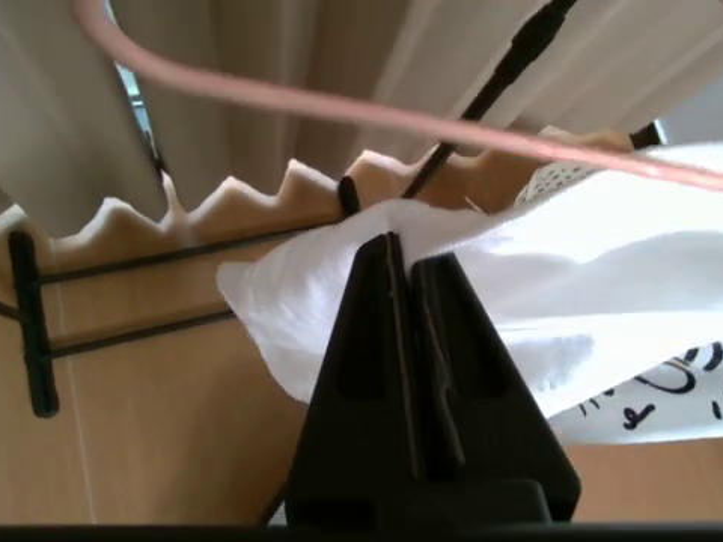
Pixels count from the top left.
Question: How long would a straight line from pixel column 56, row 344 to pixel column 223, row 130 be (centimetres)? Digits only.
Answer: 57.5

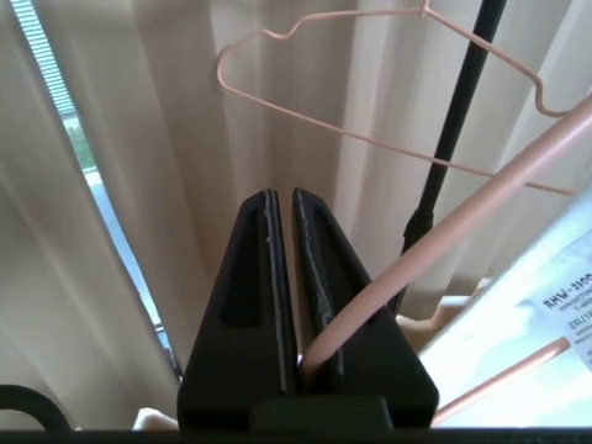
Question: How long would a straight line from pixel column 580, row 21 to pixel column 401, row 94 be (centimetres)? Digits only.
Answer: 27.4

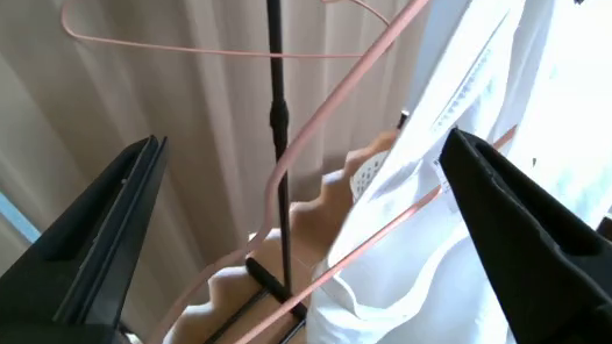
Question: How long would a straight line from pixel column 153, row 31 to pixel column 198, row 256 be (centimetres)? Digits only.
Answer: 69.0

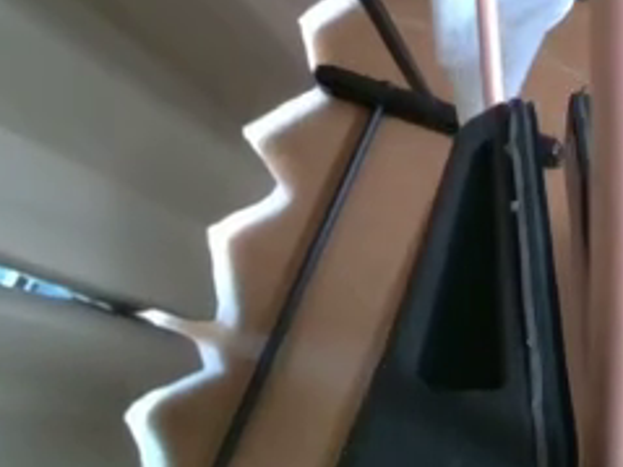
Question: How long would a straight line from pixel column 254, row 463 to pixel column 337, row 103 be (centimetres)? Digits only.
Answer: 52.9

